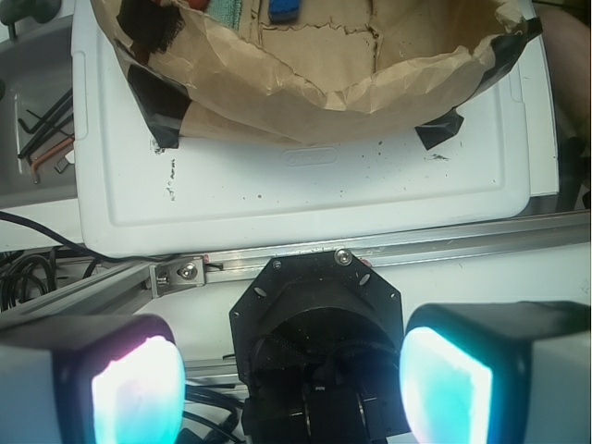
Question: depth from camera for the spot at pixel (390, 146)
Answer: About 23.9 cm.

